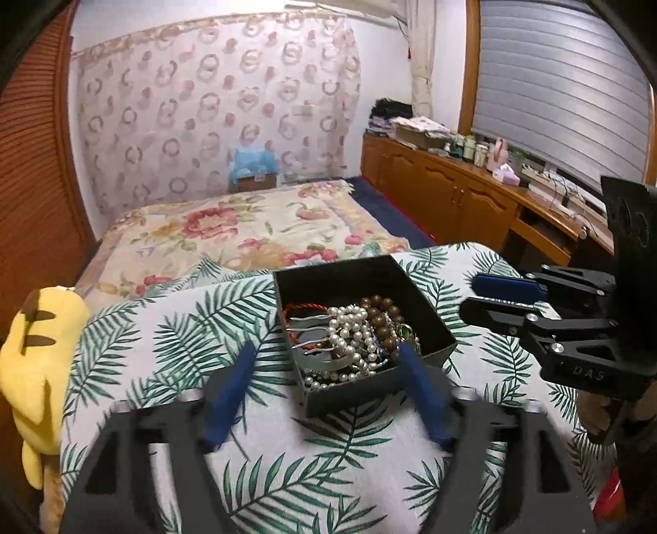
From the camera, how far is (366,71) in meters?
1.60

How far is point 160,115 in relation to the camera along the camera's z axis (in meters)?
1.24

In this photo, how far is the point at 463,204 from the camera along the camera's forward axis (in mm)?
1289

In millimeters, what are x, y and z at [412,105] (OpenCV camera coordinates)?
(716, -1482, 1700)

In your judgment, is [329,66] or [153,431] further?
[329,66]

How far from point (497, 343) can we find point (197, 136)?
2.06 metres

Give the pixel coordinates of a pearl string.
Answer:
[349, 329]

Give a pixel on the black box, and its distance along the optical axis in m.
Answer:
[436,353], 0.175 m

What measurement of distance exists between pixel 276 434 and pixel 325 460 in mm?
44

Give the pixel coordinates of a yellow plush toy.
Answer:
(33, 361)

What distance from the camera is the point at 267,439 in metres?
0.17

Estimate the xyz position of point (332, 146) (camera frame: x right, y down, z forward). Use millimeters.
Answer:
(36, -1129, 1940)

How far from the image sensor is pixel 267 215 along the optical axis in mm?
1091

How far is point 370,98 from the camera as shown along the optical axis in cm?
178.7

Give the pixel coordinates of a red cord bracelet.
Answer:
(302, 309)

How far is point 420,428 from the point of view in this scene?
0.584 feet

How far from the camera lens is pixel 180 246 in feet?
2.83

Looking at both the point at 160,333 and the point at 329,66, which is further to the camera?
the point at 329,66

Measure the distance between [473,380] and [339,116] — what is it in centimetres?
215.1

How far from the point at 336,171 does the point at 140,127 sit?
1695 mm

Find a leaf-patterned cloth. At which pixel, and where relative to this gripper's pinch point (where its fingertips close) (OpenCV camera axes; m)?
[164,348], offset (-0.174, 0.039, 0.089)

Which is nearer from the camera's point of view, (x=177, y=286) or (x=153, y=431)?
(x=153, y=431)

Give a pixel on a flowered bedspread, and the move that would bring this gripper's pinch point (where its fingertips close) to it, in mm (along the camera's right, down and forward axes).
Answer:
(246, 234), offset (-319, -211, 816)
